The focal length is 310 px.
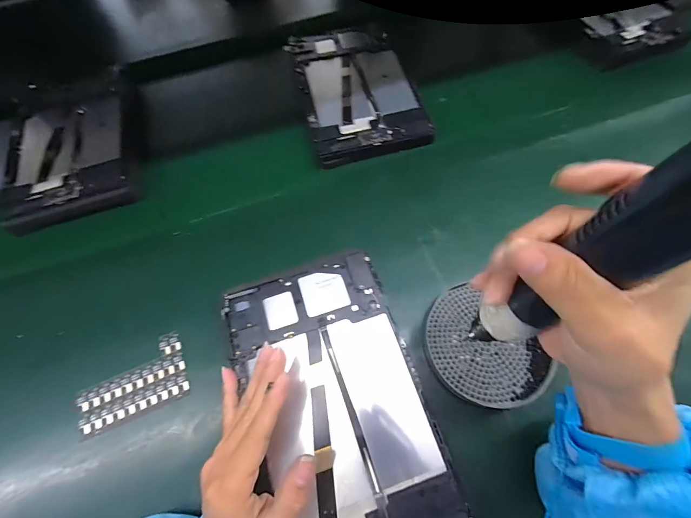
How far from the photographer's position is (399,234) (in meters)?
0.354

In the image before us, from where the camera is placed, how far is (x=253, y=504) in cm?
20.1

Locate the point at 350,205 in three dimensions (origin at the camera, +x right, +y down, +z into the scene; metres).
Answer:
(0.006, -0.065, 0.380)

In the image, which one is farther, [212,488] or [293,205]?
[293,205]

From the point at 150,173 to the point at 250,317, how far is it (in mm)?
245

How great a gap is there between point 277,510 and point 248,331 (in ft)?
0.452

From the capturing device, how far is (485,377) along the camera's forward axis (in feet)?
0.928

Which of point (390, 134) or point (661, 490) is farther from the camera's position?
point (390, 134)

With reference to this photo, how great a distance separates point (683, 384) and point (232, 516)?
40.8 centimetres

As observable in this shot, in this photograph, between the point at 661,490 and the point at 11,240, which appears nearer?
the point at 661,490

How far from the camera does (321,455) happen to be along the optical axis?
24.8 centimetres

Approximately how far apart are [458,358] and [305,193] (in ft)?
0.843

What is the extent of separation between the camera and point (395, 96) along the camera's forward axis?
0.414 metres

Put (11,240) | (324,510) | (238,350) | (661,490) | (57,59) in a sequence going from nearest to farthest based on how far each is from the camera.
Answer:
(661,490)
(324,510)
(238,350)
(11,240)
(57,59)

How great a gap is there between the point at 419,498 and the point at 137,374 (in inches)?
10.72

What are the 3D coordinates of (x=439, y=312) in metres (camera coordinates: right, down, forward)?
(0.093, 0.053, 0.306)

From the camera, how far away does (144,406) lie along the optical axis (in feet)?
0.942

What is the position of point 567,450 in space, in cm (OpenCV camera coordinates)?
(14.1, 12.1, 19.7)

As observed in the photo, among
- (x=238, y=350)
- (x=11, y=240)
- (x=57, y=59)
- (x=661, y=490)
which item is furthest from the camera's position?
(x=57, y=59)

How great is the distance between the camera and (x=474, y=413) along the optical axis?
0.919ft

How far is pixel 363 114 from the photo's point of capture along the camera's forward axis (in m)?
0.403

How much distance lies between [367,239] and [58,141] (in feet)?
1.407

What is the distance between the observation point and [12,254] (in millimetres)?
383
